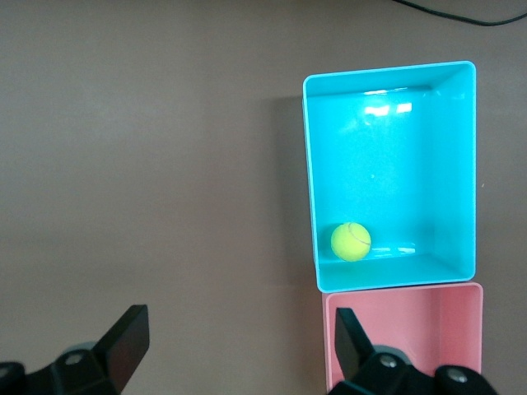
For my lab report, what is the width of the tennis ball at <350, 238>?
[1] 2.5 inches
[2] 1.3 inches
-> [1] 2.5 inches
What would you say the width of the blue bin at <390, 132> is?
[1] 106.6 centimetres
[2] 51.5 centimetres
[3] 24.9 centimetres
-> [3] 24.9 centimetres
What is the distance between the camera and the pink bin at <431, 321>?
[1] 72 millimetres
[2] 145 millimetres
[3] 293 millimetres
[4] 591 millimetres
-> [4] 591 millimetres
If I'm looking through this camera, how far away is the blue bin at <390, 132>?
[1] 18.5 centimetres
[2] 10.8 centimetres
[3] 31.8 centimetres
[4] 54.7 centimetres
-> [4] 54.7 centimetres
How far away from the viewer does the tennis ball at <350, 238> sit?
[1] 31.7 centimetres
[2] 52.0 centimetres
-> [2] 52.0 centimetres
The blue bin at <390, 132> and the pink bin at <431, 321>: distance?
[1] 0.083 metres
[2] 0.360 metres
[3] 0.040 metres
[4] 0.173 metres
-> [2] 0.360 metres
